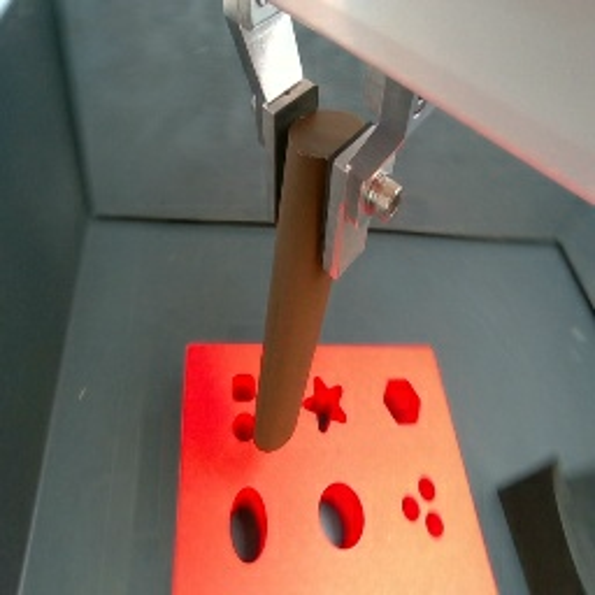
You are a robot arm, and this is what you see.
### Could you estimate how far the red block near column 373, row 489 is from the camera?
0.281 m from the camera.

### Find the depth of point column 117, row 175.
About 0.401 m.

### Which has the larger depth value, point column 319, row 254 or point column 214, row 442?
Point column 214, row 442 sits farther back.

